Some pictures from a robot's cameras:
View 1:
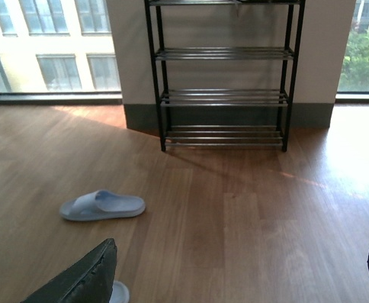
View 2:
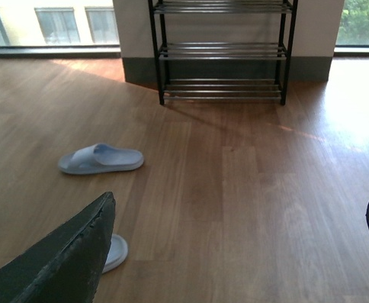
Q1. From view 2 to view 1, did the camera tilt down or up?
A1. Up

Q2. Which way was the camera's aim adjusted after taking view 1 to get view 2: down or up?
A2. Down

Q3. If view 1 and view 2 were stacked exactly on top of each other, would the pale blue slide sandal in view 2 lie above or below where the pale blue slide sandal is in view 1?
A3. Above

